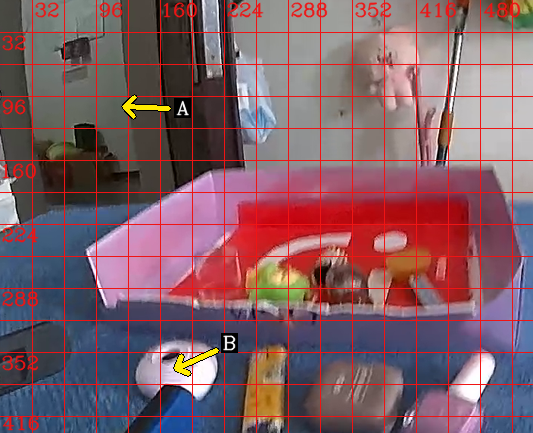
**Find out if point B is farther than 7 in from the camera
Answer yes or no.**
yes

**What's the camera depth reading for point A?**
About 165.6 in from the camera.

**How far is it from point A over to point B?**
Around 169.6 in.

